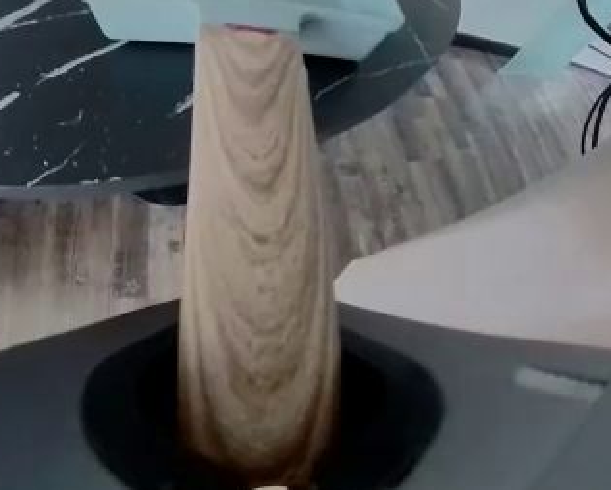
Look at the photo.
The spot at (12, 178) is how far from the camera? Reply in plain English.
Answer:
The spot at (12, 178) is at a depth of 0.09 m.
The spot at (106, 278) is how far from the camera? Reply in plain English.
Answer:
The spot at (106, 278) is at a depth of 0.73 m.
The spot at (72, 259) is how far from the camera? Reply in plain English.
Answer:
The spot at (72, 259) is at a depth of 0.70 m.
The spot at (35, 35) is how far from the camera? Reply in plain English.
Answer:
The spot at (35, 35) is at a depth of 0.09 m.
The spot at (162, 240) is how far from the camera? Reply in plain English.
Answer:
The spot at (162, 240) is at a depth of 0.79 m.
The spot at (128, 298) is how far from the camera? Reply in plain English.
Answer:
The spot at (128, 298) is at a depth of 0.74 m.
